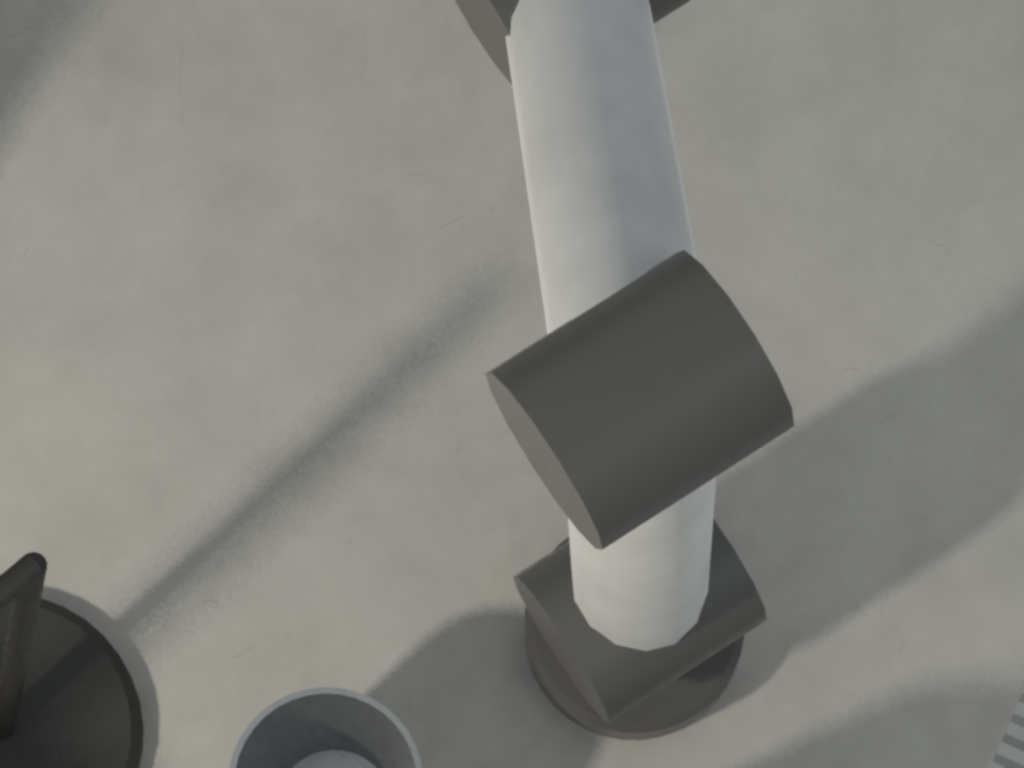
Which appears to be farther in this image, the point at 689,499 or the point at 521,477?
the point at 521,477

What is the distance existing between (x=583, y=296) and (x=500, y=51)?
0.224 meters

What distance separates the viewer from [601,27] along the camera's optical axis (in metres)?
1.678

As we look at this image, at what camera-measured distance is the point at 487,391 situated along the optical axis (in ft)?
6.660

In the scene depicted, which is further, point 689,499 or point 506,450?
point 506,450

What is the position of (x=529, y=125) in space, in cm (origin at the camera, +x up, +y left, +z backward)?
(10.6, -0.7, -166.0)

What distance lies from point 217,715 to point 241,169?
280 millimetres

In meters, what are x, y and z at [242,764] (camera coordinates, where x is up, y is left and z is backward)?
(-0.179, 0.127, -1.896)

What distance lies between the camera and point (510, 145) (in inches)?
81.02

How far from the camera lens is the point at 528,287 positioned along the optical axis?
80.38 inches

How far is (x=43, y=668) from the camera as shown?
77.97 inches

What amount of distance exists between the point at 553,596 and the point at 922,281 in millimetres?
300

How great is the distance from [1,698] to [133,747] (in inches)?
3.43

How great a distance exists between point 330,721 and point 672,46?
398mm

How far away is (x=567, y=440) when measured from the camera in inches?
59.71

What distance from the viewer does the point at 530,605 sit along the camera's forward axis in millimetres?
1906

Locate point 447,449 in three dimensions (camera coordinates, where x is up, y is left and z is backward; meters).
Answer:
(-0.033, 0.032, -2.023)

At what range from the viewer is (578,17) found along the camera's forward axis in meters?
1.683

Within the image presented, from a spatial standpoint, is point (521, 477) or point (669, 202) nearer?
point (669, 202)

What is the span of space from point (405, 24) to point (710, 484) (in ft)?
1.652

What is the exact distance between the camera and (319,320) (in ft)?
6.685
